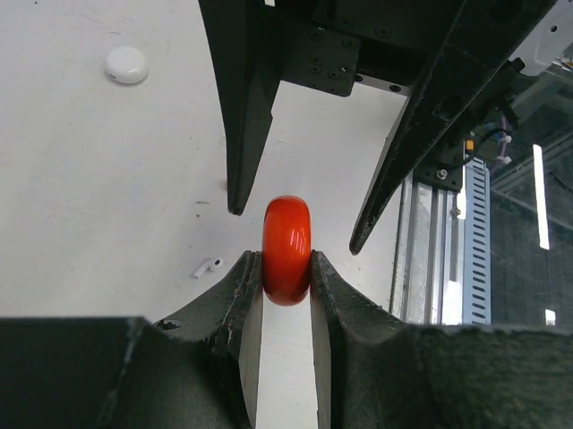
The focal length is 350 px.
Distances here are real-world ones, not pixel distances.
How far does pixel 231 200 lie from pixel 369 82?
9.0cm

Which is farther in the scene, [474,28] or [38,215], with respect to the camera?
[38,215]

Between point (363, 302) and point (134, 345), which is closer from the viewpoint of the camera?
point (134, 345)

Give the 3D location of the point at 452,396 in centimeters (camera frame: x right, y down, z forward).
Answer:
(1.4, 1.5, 2.9)

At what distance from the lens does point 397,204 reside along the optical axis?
44.7cm

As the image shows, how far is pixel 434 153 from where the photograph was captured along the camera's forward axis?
0.48m

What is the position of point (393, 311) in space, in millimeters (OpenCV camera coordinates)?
(119, 105, 391)

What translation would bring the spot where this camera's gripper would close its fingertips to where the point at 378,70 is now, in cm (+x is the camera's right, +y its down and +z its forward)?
(4.3, -8.8, 1.5)

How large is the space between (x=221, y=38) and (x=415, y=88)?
73mm

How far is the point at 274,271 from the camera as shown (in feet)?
0.45

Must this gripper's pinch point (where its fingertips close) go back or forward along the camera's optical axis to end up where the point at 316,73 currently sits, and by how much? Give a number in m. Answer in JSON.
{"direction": "forward", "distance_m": 0.024}

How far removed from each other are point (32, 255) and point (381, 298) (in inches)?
14.18

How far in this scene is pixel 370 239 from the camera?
419 mm

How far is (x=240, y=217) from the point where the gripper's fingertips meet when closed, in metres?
0.25

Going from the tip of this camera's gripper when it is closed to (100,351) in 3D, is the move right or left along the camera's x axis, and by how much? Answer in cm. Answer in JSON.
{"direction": "left", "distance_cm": 1.7}

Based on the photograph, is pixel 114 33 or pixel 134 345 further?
pixel 114 33

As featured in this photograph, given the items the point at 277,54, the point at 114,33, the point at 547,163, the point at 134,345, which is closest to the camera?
the point at 134,345

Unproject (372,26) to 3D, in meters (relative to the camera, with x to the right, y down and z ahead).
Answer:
(0.033, -0.073, 0.133)

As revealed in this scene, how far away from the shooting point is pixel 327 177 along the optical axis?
43.8cm

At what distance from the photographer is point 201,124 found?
16.85 inches

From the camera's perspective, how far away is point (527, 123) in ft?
1.87

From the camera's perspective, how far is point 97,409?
0.096ft

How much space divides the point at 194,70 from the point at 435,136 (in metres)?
0.41

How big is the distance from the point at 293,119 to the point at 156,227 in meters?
0.22

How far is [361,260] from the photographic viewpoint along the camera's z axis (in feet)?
1.33

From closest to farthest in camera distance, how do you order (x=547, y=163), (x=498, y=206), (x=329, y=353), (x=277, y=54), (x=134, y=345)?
(x=134, y=345) < (x=329, y=353) < (x=277, y=54) < (x=498, y=206) < (x=547, y=163)

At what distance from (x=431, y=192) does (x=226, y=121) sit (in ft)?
1.26
